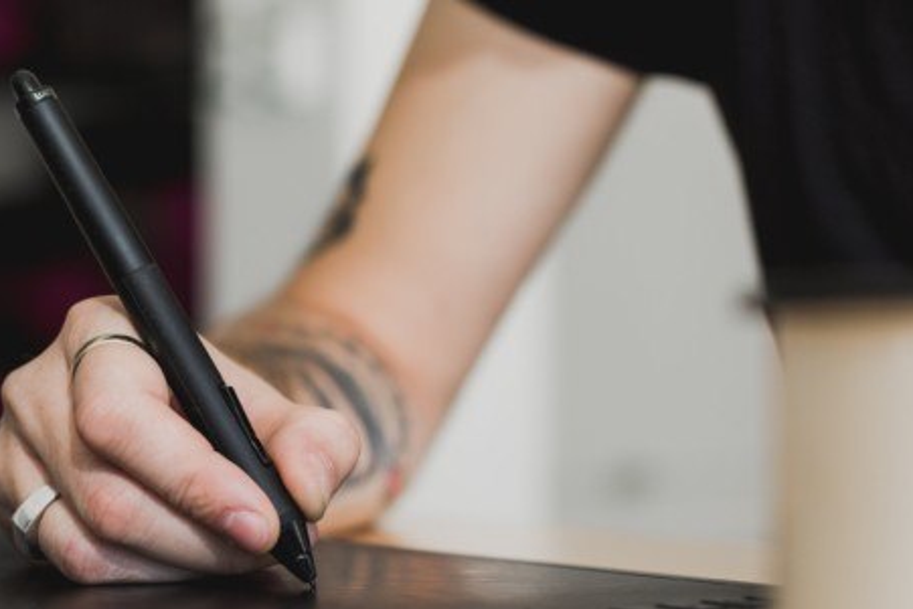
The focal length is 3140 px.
<question>Would a 30 millimeters slot accommodate the stylus pen widthwise?
1) Yes
2) No</question>
<answer>1</answer>
<question>How long does the stylus pen measure from end to end?
1) 158 millimeters
2) 285 millimeters
3) 919 millimeters
4) 512 millimeters</question>
<answer>1</answer>
<question>Checking: how far is the stylus pen from my camera right now?
1) 1215 millimeters
2) 591 millimeters
3) 847 millimeters</question>
<answer>3</answer>
